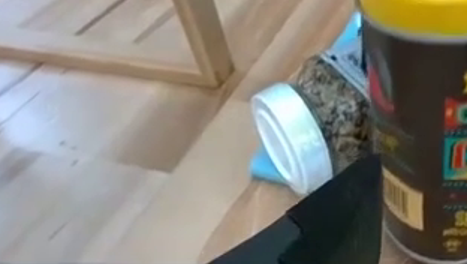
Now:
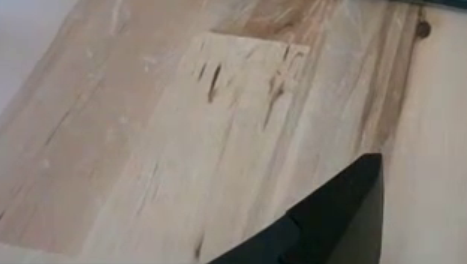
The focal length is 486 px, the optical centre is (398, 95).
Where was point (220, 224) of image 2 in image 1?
out of view
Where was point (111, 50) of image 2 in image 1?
out of view
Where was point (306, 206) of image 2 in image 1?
on the gripper
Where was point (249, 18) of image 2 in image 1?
hidden
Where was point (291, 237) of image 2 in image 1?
on the gripper
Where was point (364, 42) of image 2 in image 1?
out of view
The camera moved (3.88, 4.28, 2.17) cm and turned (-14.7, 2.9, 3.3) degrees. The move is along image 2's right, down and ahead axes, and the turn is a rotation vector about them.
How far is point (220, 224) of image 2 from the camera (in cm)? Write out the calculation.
Same point in image 1: out of view, so can't triangulate
Depth ≈ 13.7 cm
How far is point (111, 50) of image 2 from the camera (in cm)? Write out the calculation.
Same point in image 1: out of view, so can't triangulate
Depth ≈ 17.2 cm
